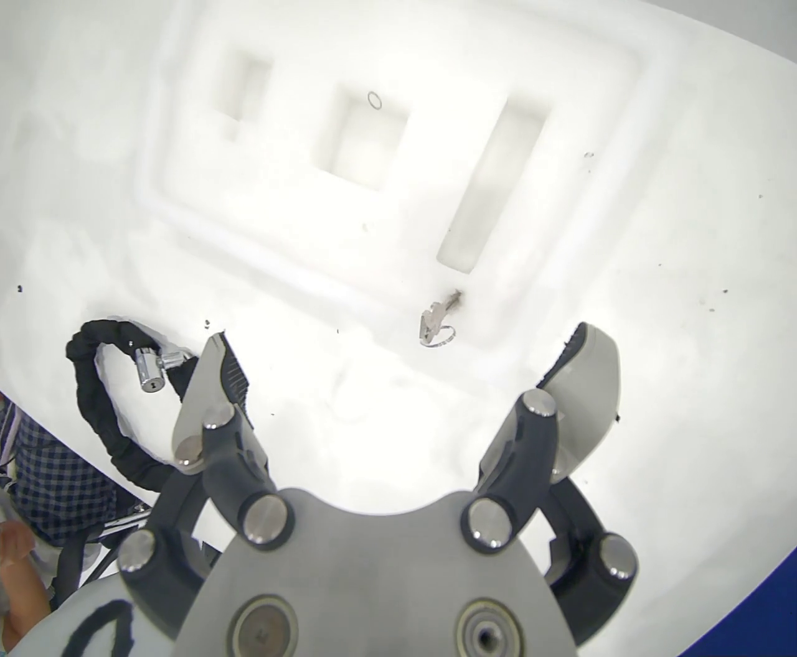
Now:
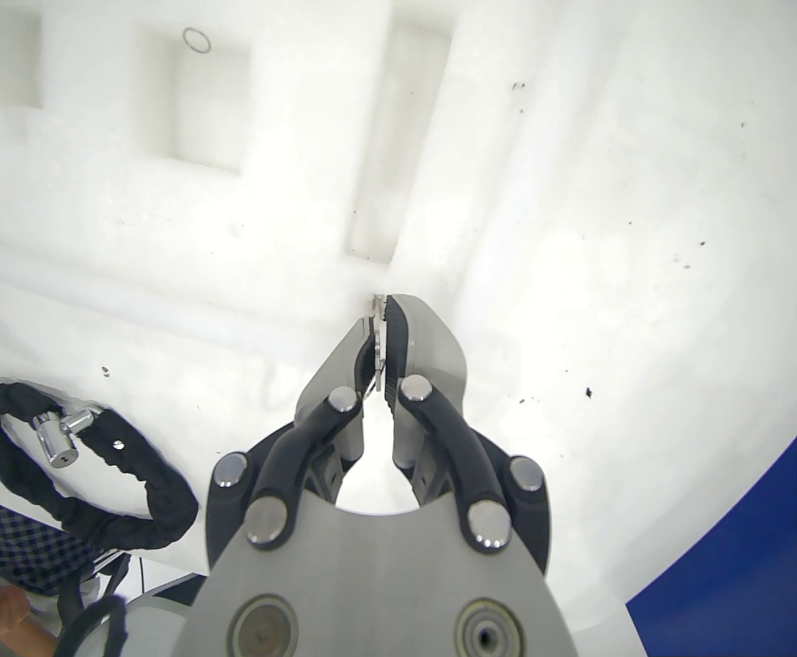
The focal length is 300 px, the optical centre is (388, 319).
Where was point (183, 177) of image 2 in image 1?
[336, 185]
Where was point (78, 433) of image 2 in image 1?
[168, 369]
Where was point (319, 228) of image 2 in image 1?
[423, 235]
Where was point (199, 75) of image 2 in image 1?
[364, 121]
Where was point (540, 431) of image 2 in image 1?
hidden
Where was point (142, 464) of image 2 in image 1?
hidden
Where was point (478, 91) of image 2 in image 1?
[556, 158]
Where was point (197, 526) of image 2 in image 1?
hidden
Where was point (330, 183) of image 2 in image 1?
[439, 205]
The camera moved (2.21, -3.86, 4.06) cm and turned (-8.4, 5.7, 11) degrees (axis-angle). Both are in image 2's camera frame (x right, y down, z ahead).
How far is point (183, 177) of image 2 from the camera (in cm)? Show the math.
Same point in image 1: (336, 185)
Lens distortion: small
With the camera's turn undone = (336, 185) rotated by (8.4, -5.7, -11) degrees = (267, 141)
Disparity in x = 267 − 183 = 84 px
Pixels from centre = 267 − 388 = -121 px
Depth = (focal length × move right − pixels from centre × move ahead) / disparity = (300 × 2.21 − (-121) × 4.06) / 84 = (663 − (-491.26)) / 84 = 1154.26 / 84 = 13.7 cm
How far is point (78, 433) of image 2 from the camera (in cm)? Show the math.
Same point in image 1: (168, 369)
Lens distortion: too large to triangulate
Estimated depth ≈ 22.0 cm
